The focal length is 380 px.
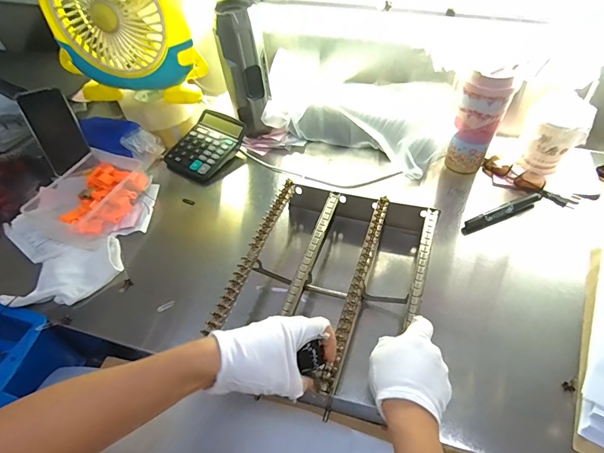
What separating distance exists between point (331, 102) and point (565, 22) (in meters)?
0.435

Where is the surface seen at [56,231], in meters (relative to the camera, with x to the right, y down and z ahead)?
(-0.401, 0.010, 0.635)

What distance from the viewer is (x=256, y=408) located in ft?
1.481

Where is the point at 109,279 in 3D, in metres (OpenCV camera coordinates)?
(-0.291, 0.080, 0.582)

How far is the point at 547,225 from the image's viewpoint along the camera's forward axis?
30.48 inches

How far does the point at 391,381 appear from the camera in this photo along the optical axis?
375 mm

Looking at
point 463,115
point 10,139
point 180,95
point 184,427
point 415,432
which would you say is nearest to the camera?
point 415,432

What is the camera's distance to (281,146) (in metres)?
0.782

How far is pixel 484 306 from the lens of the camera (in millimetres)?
841

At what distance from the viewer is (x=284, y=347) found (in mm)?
358

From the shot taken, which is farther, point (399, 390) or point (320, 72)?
point (320, 72)

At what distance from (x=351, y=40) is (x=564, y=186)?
0.476 meters

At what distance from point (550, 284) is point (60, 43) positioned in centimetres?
103.3

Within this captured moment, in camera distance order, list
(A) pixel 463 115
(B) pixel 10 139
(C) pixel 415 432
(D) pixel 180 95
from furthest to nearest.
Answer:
1. (B) pixel 10 139
2. (D) pixel 180 95
3. (A) pixel 463 115
4. (C) pixel 415 432

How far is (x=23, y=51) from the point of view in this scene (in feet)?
3.325

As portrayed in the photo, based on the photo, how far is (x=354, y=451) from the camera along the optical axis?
433 millimetres

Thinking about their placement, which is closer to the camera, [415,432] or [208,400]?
[415,432]

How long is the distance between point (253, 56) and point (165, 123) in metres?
0.224

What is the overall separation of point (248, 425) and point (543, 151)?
2.093ft

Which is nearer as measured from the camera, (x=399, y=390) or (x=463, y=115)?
(x=399, y=390)

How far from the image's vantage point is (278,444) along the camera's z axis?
44.5cm

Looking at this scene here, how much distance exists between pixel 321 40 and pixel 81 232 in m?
0.566

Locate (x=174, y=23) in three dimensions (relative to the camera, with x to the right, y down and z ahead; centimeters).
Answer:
(-21.1, -33.6, 65.4)
